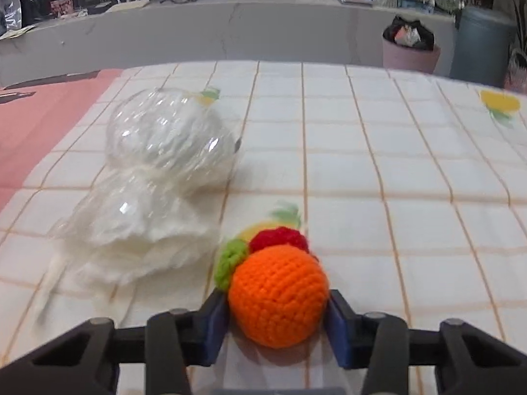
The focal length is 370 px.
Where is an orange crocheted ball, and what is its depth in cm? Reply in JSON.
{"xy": [279, 291], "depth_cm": 11.9}
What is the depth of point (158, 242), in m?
0.148
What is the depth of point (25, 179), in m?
0.235
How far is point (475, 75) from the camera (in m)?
1.212
